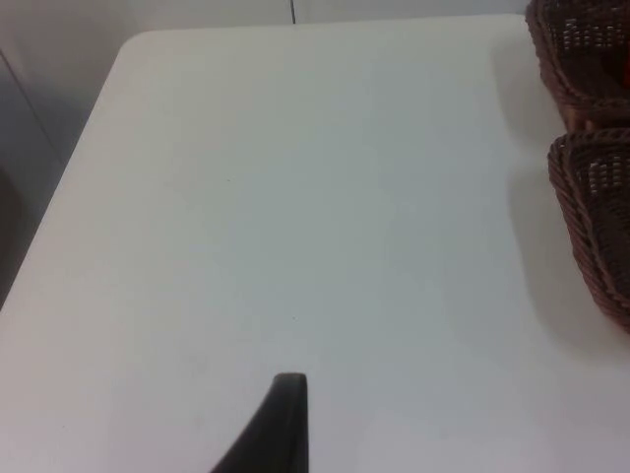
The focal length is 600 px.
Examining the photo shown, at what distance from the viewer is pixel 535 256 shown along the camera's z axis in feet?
1.62

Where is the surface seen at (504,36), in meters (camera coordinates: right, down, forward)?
(0.212, -0.241, 0.696)

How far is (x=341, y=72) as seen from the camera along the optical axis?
0.68m

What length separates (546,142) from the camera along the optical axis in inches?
22.77

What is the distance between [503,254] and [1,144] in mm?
771

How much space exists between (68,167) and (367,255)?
324 millimetres

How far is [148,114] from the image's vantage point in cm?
65.7

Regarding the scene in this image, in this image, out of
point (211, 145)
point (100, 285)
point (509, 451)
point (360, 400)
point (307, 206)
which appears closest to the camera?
point (509, 451)

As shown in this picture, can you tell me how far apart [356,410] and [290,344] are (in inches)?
2.86

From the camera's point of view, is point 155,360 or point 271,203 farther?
point 271,203

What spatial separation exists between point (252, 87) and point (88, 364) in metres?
0.36

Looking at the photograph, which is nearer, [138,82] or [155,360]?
[155,360]

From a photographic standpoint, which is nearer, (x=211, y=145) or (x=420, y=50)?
(x=211, y=145)

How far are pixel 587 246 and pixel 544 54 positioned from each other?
0.22 m

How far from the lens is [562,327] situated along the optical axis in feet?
1.47

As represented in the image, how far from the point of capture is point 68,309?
1.627 ft

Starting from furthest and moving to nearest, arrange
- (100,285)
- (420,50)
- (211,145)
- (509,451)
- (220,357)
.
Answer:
1. (420,50)
2. (211,145)
3. (100,285)
4. (220,357)
5. (509,451)

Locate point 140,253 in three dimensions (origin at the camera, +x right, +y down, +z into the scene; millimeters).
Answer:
(-156, 5, 529)

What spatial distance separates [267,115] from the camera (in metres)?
0.64

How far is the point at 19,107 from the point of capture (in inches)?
33.85

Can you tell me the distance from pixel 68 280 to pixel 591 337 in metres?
0.42

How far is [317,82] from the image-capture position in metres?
0.67

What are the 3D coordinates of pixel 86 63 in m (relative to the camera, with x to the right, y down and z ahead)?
(-0.306, -0.242, 0.800)
